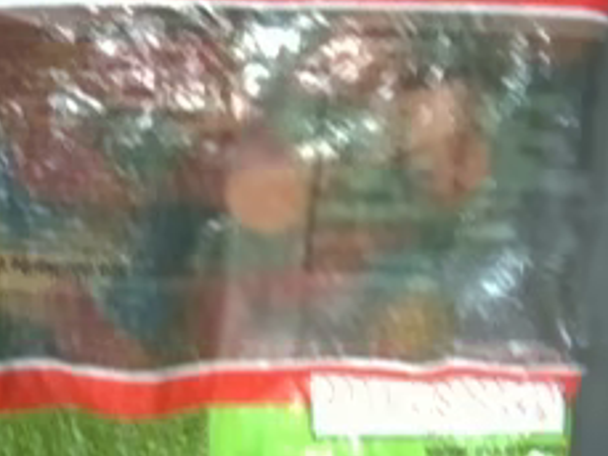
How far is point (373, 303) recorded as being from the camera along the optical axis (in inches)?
6.45

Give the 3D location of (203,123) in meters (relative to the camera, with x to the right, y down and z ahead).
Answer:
(-0.018, -0.018, 0.149)

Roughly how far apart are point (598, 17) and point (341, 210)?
0.178 ft

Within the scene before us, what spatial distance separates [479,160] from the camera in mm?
164

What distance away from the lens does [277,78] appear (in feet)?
0.496

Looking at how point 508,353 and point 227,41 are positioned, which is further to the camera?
point 508,353

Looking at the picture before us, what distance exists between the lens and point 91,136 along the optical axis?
5.70 inches

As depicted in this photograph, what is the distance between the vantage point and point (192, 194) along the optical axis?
0.152 meters

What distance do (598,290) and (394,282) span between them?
53 millimetres

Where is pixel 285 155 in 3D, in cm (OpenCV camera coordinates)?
(-0.4, -1.3, 15.5)

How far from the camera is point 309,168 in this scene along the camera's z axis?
0.156 metres

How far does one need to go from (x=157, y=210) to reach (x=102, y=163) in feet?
0.042

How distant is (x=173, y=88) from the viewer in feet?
0.480

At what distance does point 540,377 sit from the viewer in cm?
17.1

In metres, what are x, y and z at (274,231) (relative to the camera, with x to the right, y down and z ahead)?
(-0.006, 0.001, 0.157)

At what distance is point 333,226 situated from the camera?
0.160 m

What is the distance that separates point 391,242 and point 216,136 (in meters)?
0.038

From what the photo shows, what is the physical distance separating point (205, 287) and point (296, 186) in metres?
0.024
